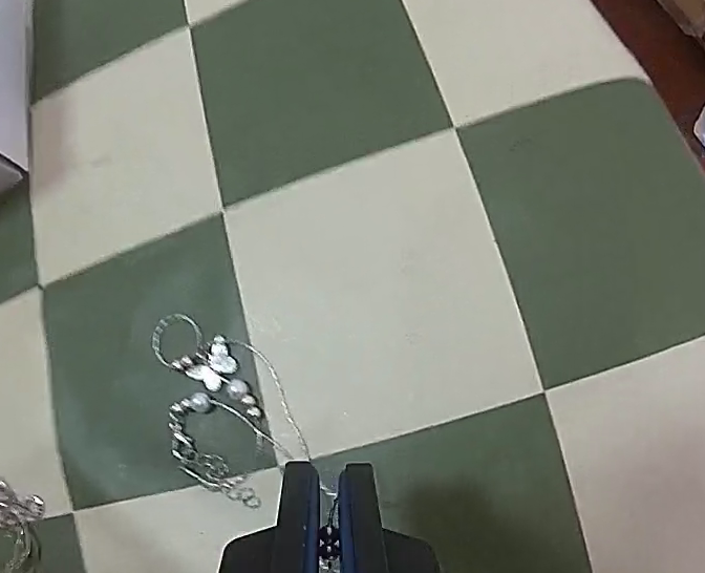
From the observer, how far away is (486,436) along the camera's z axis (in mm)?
159

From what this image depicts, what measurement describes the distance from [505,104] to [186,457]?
0.137m

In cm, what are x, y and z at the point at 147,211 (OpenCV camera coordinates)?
(-6.6, -2.4, 20.0)

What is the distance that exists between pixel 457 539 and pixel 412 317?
0.059 m

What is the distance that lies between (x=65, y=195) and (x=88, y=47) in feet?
0.210

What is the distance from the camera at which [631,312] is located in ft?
0.515

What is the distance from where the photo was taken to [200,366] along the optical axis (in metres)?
0.183

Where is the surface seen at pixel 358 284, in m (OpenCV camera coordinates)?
(0.002, 0.000, 0.177)

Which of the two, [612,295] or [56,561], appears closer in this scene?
[612,295]

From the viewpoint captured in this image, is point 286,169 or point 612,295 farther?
point 286,169

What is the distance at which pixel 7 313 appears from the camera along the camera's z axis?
20.7cm

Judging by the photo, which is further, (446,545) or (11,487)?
(11,487)

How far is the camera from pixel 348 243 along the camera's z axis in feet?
0.592

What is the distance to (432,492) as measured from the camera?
6.24 inches

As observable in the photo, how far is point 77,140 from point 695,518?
9.08 inches

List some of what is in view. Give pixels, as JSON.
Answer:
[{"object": "silver butterfly-and-pearl necklace", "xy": [218, 400]}, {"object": "small dark bead", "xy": [329, 545]}]

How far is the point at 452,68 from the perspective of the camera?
185mm

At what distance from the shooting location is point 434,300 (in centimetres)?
17.0
